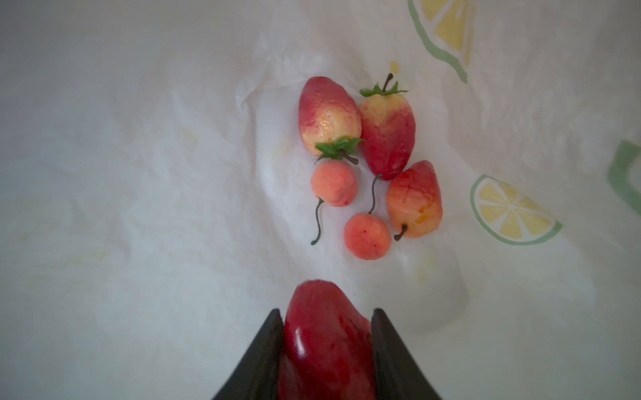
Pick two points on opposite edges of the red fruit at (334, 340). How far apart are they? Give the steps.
True size: about 3.0 cm
Edges: (284, 340), (371, 340)
Size in pixels = 371 - 284 = 87 px
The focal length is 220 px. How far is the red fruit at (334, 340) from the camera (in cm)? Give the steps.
Distance from the camera = focal length * true size / size in pixels = 220 * 3.0 / 87 = 7.6 cm
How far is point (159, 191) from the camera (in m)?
0.174
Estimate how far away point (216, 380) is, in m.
0.167
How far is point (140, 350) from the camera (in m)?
0.157
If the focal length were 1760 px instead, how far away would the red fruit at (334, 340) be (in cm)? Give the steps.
Distance from the camera = focal length * true size / size in pixels = 1760 * 3.0 / 87 = 60.7 cm
